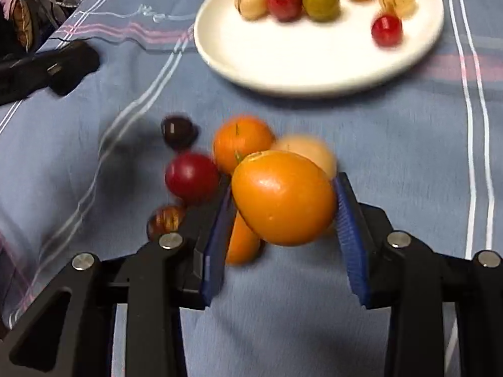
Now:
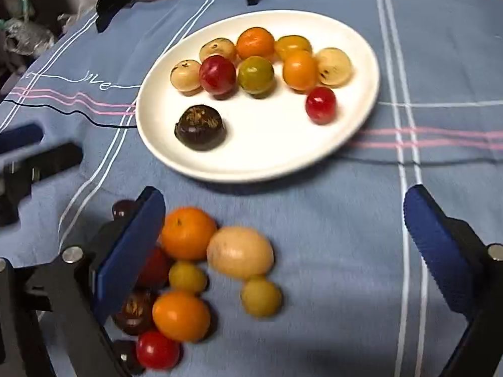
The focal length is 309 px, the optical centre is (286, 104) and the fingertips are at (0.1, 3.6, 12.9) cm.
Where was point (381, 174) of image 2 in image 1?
[447, 100]
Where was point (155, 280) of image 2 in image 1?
[201, 192]
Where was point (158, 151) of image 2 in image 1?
[217, 64]
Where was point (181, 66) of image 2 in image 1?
out of view
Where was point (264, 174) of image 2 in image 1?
[328, 89]
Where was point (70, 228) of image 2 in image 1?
[112, 147]
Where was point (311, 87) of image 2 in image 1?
[376, 14]
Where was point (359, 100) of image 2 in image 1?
[425, 29]
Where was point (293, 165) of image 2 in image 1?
[358, 83]
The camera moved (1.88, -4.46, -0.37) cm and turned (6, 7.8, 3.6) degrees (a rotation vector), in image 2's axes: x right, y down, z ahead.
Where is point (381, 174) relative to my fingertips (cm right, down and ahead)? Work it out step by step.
Same point in image 1: (447, 100)
Lens distortion: too large to triangulate
Depth ≈ 24.0 cm
Right of the camera ≈ 7.7 cm
Down from the camera ≈ 5.8 cm
From the fingertips = (right, down, depth) − fingertips = (7.7, 5.8, 24.0) − (0.1, 3.6, 12.9) = (7.6, 2.2, 11.1) cm
Between the fingers? no
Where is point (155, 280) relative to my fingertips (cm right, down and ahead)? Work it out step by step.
Same point in image 1: (201, 192)
Lens distortion: too large to triangulate
Depth ≈ 18.3 cm
Right of the camera ≈ -9.6 cm
Down from the camera ≈ 12.9 cm
From the fingertips = (right, down, depth) − fingertips = (-9.6, 12.9, 18.3) − (0.1, 3.6, 12.9) = (-9.7, 9.3, 5.4) cm
Between the fingers? no
